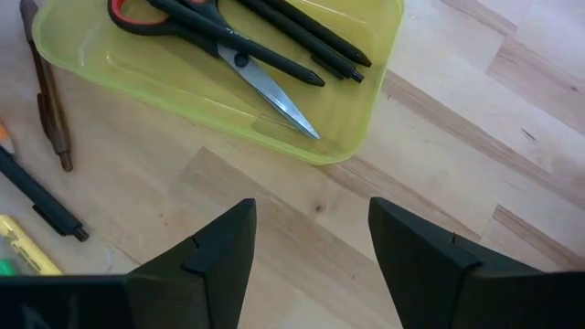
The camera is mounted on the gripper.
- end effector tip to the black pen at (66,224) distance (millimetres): 181
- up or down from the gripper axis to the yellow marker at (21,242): down
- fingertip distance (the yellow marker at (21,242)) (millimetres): 208
